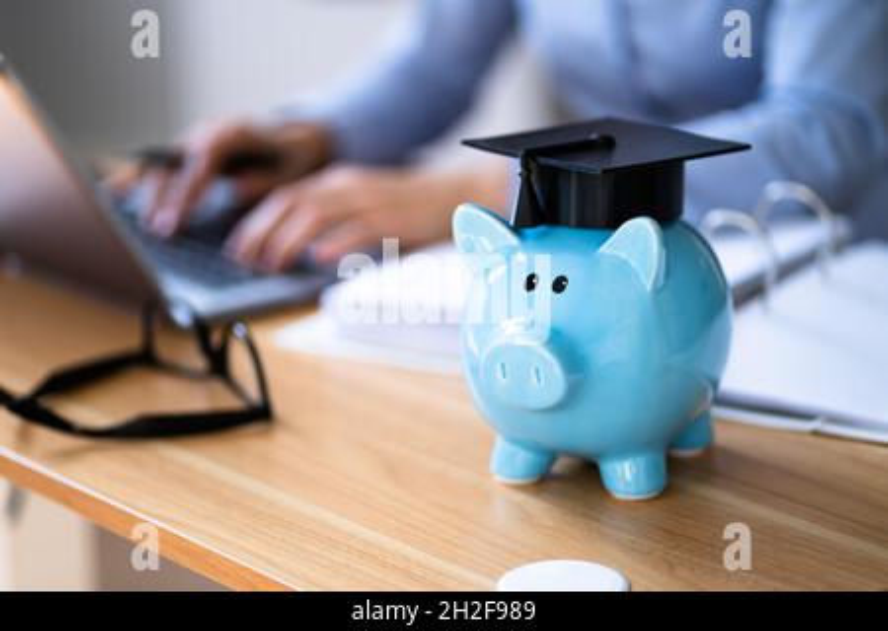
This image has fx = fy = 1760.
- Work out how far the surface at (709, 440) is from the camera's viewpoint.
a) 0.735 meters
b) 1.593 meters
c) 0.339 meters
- a
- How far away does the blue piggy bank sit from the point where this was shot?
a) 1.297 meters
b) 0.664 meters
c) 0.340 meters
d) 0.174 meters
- b
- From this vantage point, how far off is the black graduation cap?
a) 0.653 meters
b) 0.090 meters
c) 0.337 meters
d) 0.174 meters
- a
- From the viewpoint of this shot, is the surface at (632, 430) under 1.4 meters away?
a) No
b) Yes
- b
